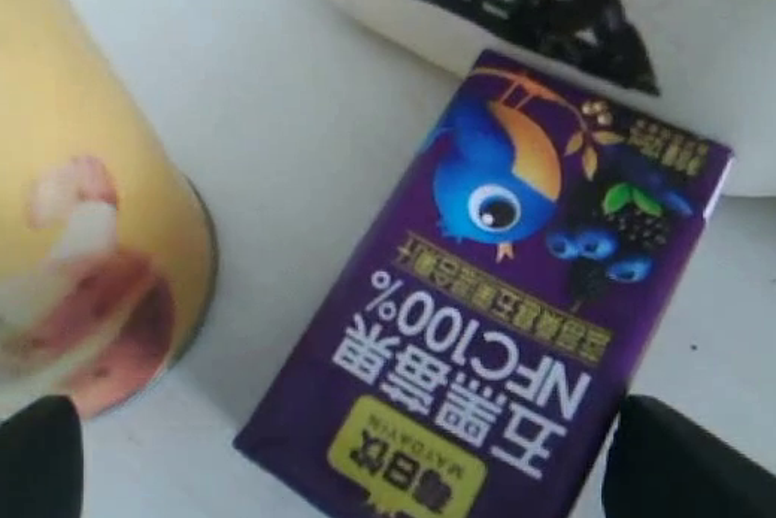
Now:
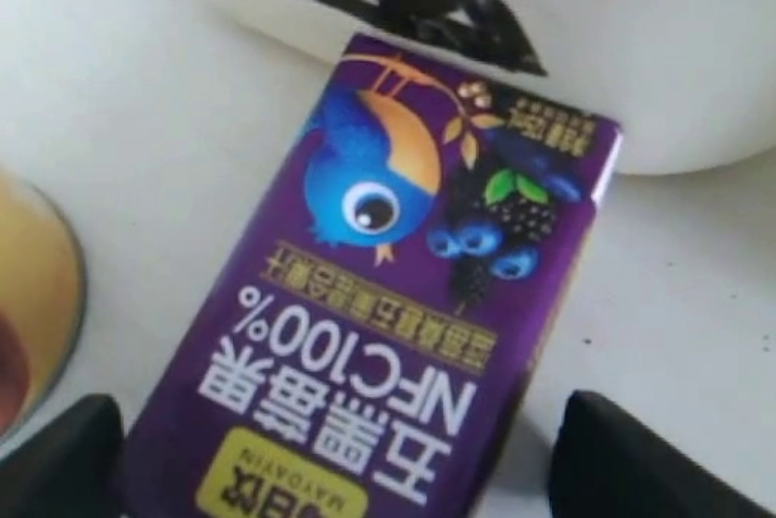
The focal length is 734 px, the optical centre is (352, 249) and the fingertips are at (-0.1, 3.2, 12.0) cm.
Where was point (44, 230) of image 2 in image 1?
[193, 209]
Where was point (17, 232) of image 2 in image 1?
[183, 208]
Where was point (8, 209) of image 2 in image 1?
[175, 189]
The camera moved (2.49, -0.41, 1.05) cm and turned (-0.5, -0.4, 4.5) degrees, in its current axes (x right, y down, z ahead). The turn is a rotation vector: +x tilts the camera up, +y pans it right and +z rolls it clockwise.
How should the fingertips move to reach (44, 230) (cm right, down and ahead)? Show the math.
Match in image 1: (193, 209)
Lens distortion: small
With the camera's turn undone = (193, 209) rotated by (0.5, 0.4, -4.5) degrees = (195, 215)
Parallax in x = 195 − 44 = 151 px
Pixels from centre = 195 − 352 = -157 px
Depth = (focal length × move right − pixels from centre × move ahead) ÷ parallax = (734 × 2.49 − (-157) × 1.05) ÷ 151 = (1827.66 − (-164.85)) ÷ 151 = 1992.51 ÷ 151 = 13.2 cm
Right of the camera = (x − centre x) × depth ÷ focal length = (44 − 352) × 13.2 ÷ 734 = -5.5 cm
Down from the camera = (y − centre y) × depth ÷ focal length = (230 − 249) × 13.2 ÷ 734 = -0.3 cm
Offset = (right, down, depth) − fingertips = (-5.5, -0.3, 13.2) − (-0.1, 3.2, 12.0) = (-5.4, -3.5, 1.2) cm
Would closing now pinch that exact spot? no
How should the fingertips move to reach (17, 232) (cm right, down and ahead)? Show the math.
Match in image 1: (183, 208)
Lens distortion: small
With the camera's turn undone = (183, 208) rotated by (0.5, 0.4, -4.5) degrees = (185, 215)
Parallax in x = 185 − 17 = 168 px
Pixels from centre = 185 − 352 = -167 px
Depth = (focal length × move right − pixels from centre × move ahead) ÷ parallax = (734 × 2.49 − (-167) × 1.05) ÷ 168 = (1827.66 − (-175.35)) ÷ 168 = 2003.01 ÷ 168 = 11.9 cm
Right of the camera = (x − centre x) × depth ÷ focal length = (17 − 352) × 11.9 ÷ 734 = -5.4 cm
Down from the camera = (y − centre y) × depth ÷ focal length = (232 − 249) × 11.9 ÷ 734 = -0.3 cm
Offset = (right, down, depth) − fingertips = (-5.4, -0.3, 11.9) − (-0.1, 3.2, 12.0) = (-5.3, -3.5, -0.1) cm
Would closing now pinch that exact spot? no
